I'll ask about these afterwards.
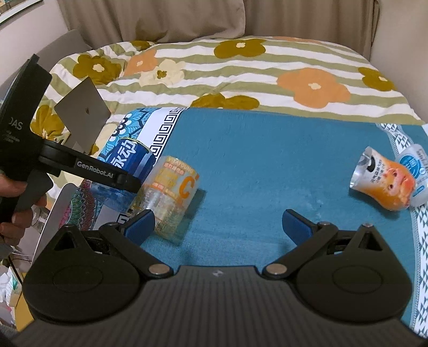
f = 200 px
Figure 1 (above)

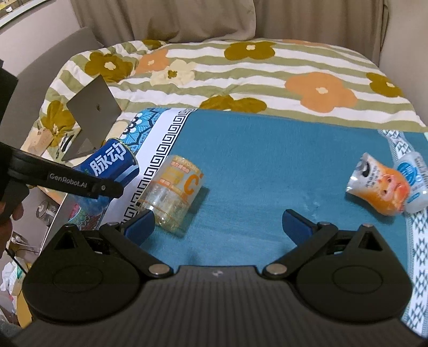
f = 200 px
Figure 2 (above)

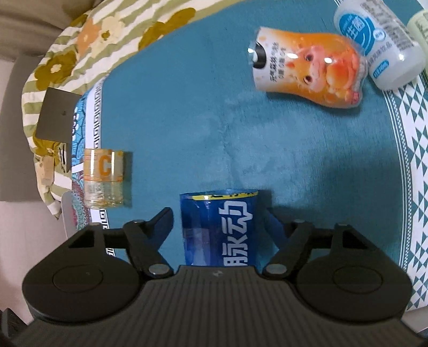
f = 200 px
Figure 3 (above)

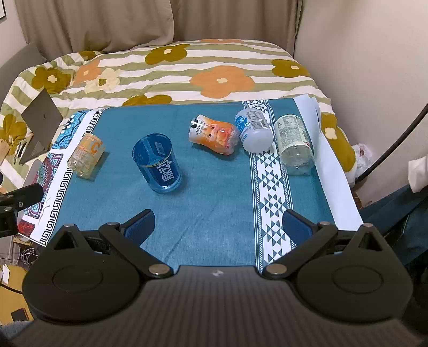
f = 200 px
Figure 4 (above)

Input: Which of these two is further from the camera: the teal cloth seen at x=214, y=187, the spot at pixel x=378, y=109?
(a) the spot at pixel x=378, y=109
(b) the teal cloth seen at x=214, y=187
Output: a
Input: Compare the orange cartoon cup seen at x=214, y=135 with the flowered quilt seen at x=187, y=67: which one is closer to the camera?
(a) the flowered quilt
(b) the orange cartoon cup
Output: b
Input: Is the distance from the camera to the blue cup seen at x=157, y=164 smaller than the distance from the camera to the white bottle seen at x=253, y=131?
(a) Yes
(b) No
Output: a
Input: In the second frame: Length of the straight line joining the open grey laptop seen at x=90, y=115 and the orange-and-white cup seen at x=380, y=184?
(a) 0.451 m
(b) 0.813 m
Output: b
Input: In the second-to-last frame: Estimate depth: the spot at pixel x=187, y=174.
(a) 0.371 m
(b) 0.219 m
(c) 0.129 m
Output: b
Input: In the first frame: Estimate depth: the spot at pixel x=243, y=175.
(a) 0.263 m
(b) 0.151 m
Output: a
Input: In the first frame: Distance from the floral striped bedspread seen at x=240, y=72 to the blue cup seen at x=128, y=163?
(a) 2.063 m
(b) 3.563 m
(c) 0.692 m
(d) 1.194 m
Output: c
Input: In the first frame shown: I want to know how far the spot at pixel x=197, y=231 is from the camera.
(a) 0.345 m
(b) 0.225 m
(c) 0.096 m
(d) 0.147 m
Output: b
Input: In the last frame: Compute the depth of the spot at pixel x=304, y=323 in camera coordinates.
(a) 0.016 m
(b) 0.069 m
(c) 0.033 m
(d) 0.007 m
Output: c
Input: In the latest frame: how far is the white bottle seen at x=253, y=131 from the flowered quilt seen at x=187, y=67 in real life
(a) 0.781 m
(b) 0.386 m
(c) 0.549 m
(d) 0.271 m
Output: a
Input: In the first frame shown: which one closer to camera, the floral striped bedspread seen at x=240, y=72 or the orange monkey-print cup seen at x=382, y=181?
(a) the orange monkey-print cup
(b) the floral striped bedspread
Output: a
